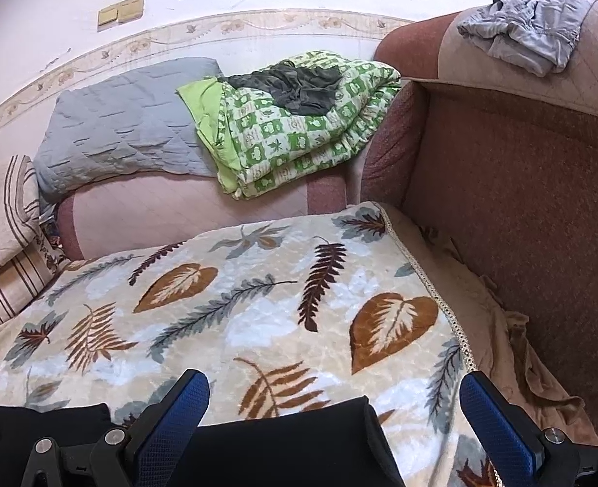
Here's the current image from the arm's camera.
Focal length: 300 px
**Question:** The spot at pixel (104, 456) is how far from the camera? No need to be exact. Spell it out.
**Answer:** fifty-one millimetres

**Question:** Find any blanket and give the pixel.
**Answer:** (252, 320)

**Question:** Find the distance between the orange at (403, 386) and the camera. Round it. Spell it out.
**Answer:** no orange visible

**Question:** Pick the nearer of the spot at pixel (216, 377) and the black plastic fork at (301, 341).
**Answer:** black plastic fork not visible

